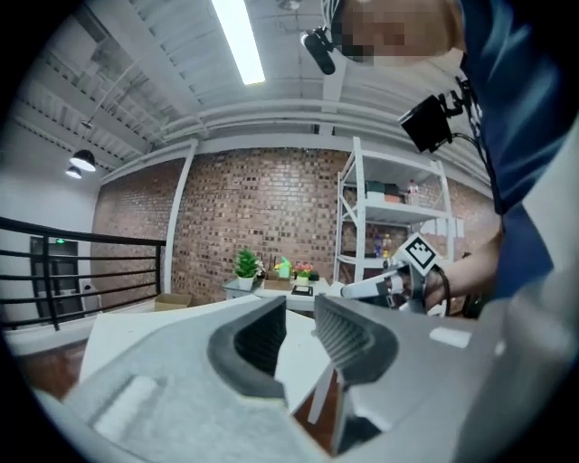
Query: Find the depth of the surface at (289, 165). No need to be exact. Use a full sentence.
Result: From where the picture was taken, the surface at (289, 165) is about 162 centimetres away.
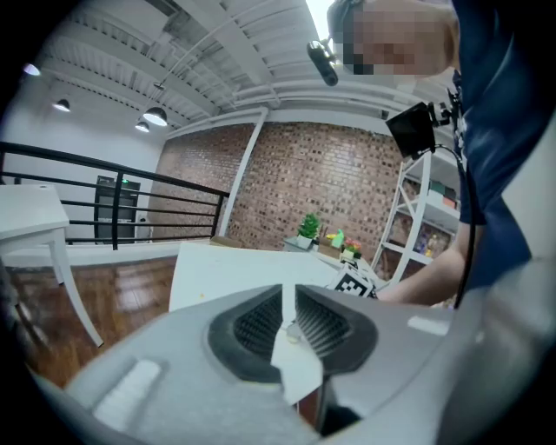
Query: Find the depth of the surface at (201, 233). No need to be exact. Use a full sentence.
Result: From where the picture was taken, the surface at (201, 233) is about 243 centimetres away.
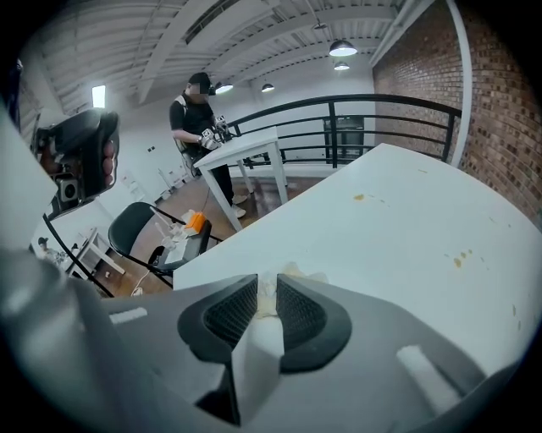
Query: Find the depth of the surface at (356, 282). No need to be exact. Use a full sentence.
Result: From where the picture was taken, the surface at (356, 282) is about 9 centimetres away.
